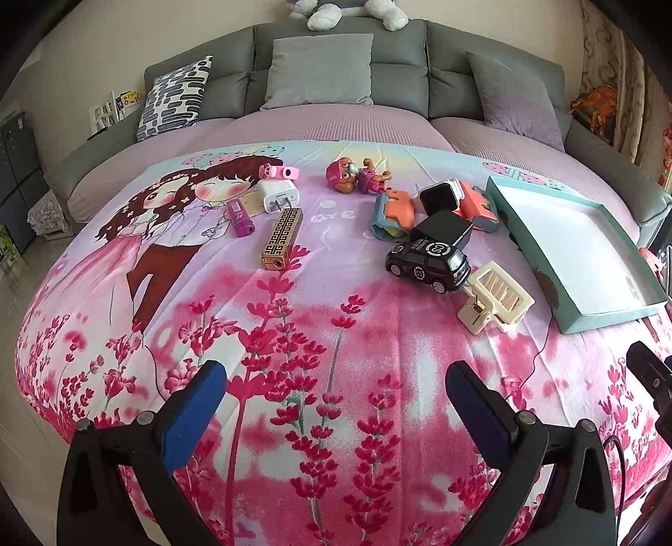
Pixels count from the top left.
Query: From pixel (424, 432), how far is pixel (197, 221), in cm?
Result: 31.7 cm
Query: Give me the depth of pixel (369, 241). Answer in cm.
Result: 24.1 cm
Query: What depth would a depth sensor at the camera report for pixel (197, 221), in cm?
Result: 27.9 cm
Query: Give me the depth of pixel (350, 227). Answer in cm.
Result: 25.6 cm
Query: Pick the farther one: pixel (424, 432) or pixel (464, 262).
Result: pixel (464, 262)
